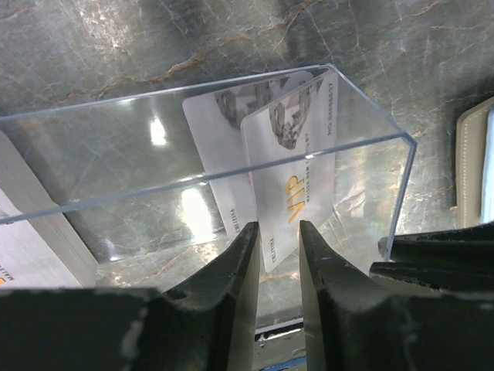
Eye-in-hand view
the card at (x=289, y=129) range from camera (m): 0.148
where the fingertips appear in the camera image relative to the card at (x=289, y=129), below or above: below
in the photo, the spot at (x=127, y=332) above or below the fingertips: below
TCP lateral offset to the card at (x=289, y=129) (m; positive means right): +0.004
